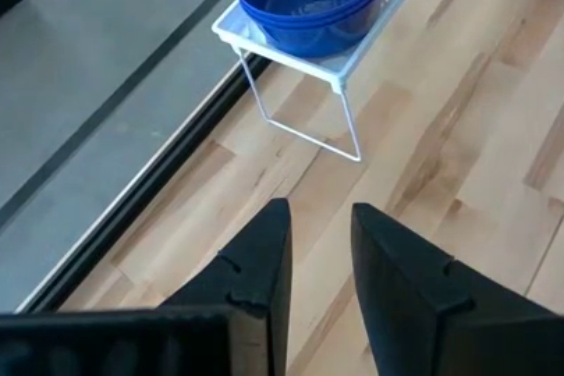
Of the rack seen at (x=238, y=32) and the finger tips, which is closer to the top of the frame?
The rack seen at (x=238, y=32).
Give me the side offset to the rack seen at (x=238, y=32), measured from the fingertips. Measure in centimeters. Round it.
5 centimetres to the left.
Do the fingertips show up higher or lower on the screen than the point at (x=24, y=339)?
Higher.
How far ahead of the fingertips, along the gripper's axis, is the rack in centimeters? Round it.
31 centimetres.
